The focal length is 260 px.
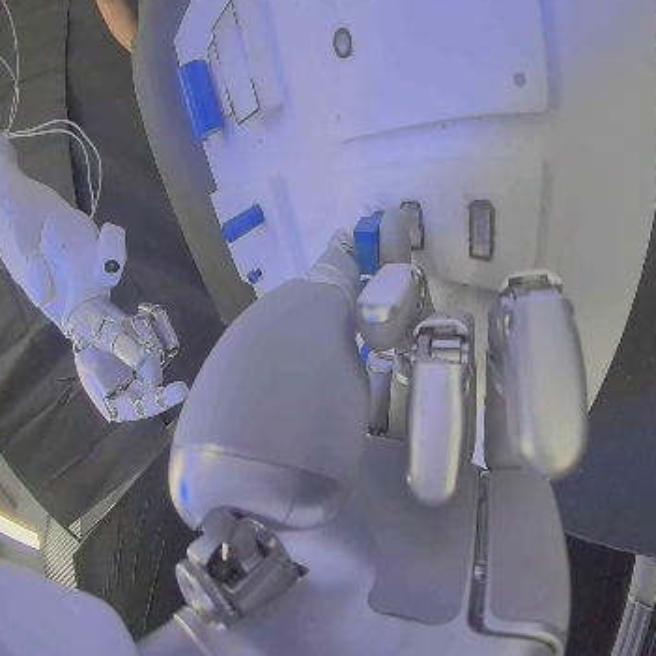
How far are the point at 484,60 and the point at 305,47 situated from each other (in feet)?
0.325

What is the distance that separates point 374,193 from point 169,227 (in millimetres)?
1130

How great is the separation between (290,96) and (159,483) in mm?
1198

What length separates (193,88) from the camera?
0.554 ft

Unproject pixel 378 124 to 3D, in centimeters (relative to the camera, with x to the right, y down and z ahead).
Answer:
(2.4, -7.8, 10.3)

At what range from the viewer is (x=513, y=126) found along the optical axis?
2.69 inches

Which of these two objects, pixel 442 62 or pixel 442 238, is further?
pixel 442 238

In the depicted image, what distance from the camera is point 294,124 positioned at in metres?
0.147

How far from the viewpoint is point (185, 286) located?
108.8 cm

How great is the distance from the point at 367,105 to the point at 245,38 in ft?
0.311

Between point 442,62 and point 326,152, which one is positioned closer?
point 442,62

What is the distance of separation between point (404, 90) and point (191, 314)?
126.9 cm

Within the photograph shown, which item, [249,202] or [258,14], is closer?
[258,14]

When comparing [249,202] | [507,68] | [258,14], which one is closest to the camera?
[507,68]

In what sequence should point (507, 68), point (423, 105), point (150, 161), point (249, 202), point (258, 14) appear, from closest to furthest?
point (507, 68), point (423, 105), point (258, 14), point (249, 202), point (150, 161)

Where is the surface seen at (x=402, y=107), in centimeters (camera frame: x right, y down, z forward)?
(3.3, -7.8, 9.1)

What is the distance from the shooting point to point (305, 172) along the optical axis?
0.538 feet

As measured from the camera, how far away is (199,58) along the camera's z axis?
0.178 metres

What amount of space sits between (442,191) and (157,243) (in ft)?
3.882

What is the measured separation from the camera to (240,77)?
0.134 meters

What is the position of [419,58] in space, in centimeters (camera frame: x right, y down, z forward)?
(3.6, -8.7, 7.4)

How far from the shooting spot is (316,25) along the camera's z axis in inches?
3.68

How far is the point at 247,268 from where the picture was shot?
302 millimetres
